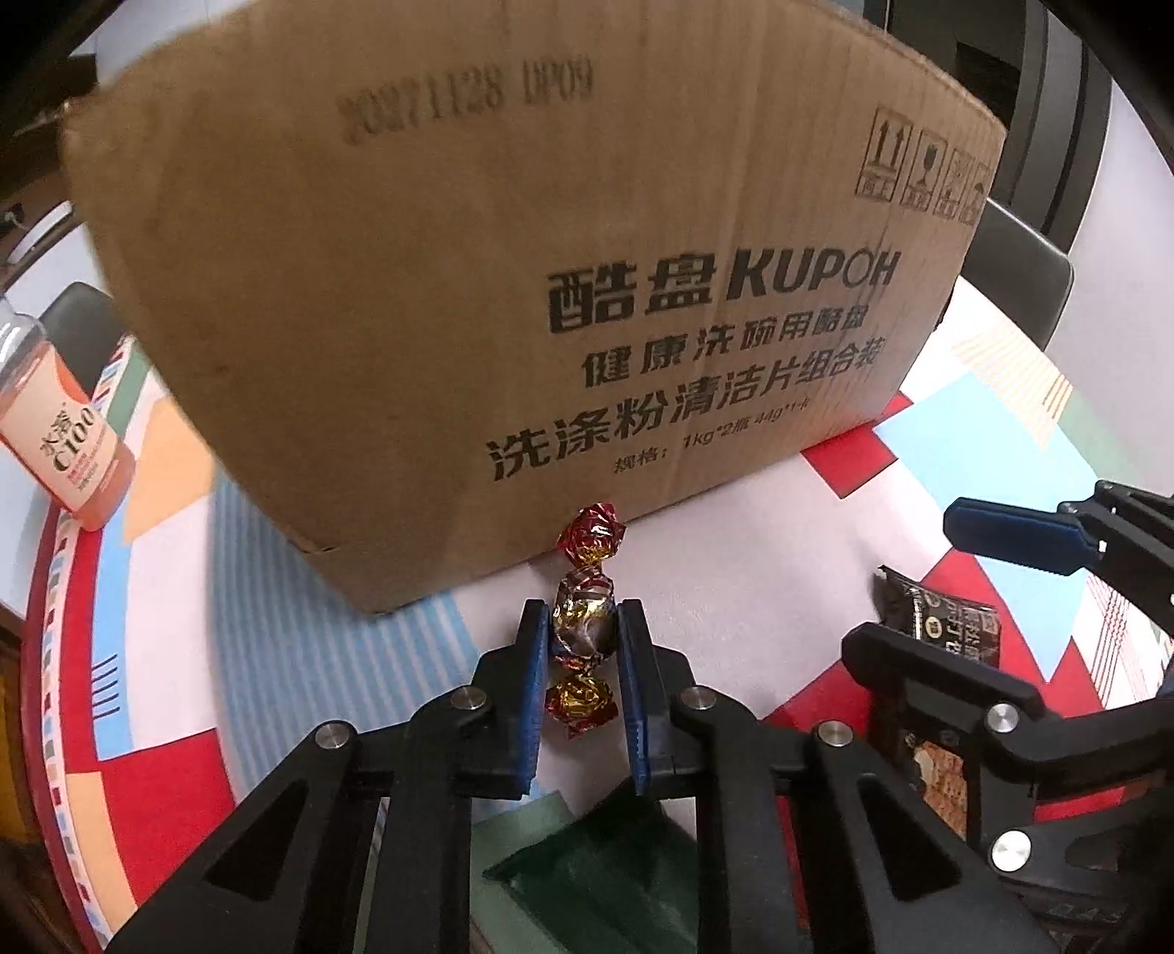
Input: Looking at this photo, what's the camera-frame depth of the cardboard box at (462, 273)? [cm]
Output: 5.9 cm
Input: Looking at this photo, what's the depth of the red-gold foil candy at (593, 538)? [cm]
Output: 12.7 cm
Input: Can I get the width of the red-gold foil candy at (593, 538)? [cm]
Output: 1.8 cm
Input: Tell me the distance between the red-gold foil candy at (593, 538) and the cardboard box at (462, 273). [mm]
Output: 83 mm
